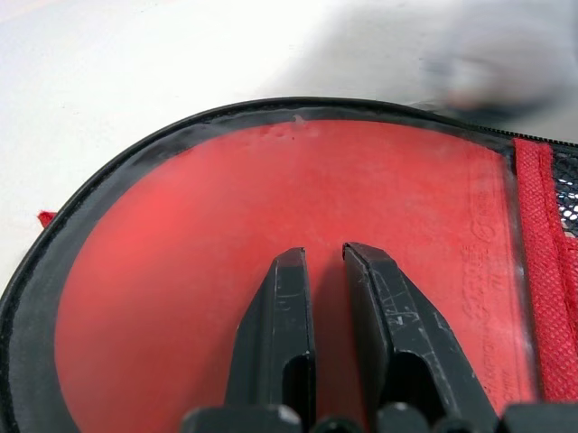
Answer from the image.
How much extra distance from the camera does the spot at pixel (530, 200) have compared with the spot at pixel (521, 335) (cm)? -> Roughly 2.0 centimetres.
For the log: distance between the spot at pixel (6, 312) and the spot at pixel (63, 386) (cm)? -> Roughly 3.2 centimetres.
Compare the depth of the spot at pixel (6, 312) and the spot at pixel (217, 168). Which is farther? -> The spot at pixel (217, 168).
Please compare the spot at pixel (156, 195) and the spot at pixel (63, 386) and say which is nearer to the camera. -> The spot at pixel (63, 386).
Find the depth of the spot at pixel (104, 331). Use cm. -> Roughly 10.1 centimetres.
